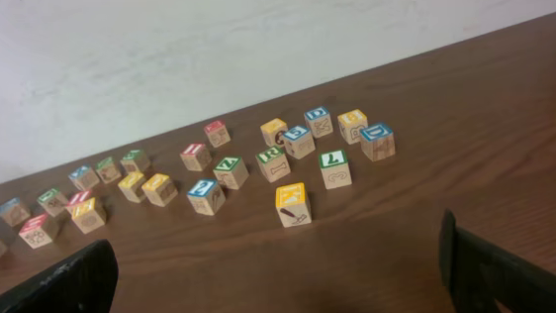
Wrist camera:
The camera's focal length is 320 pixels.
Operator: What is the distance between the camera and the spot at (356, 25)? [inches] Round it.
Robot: The spot at (356, 25) sits about 22 inches away.
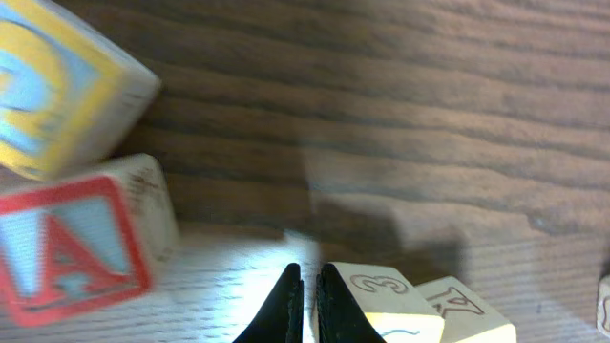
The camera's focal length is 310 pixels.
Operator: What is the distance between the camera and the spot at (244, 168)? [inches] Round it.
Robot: The spot at (244, 168) sits about 4 inches away.
